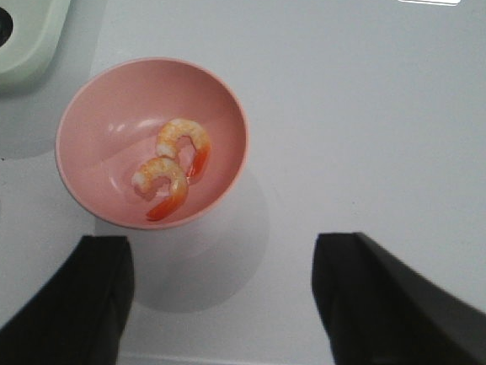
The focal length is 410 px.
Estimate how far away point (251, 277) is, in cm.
31.1
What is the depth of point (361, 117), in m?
0.37
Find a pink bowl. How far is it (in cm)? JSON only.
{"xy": [112, 120], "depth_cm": 33.1}
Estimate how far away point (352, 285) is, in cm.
8.9
